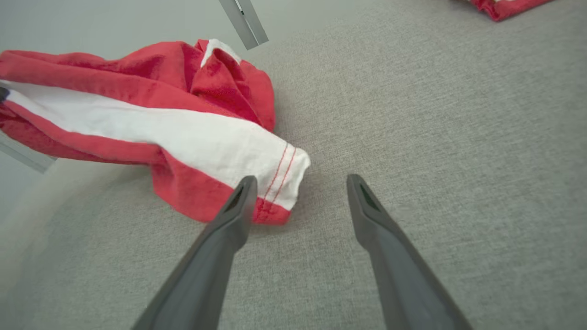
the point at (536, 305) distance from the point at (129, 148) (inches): 8.9
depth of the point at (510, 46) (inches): 6.2
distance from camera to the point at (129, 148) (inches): 5.7
